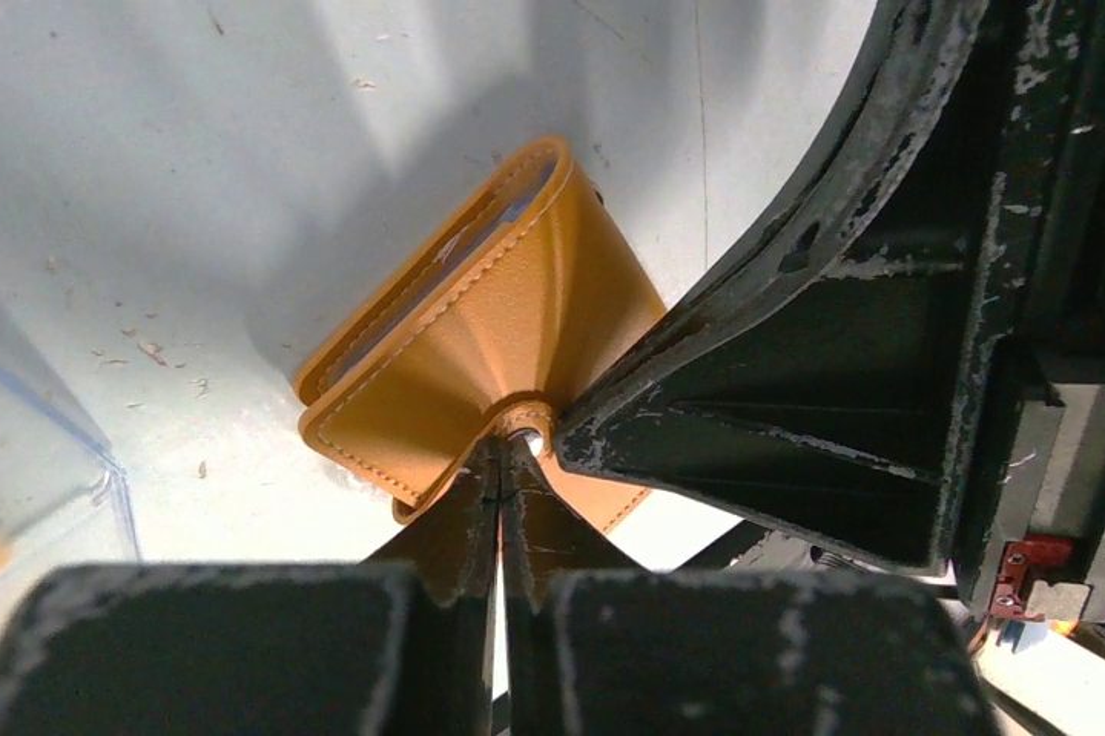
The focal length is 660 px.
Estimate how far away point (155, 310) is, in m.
0.114
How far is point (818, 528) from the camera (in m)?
0.126
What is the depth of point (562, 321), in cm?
14.3
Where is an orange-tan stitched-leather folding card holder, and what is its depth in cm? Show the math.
Location: (519, 302)
Endpoints: (358, 474), (612, 221)
Apparent size = √((612 − 358)² + (474 − 221)²) = 359 px
Physical size ≈ 7.6 cm
Distance = focal length × physical size / apparent size = 660 × 7.6 / 359 = 14.0 cm
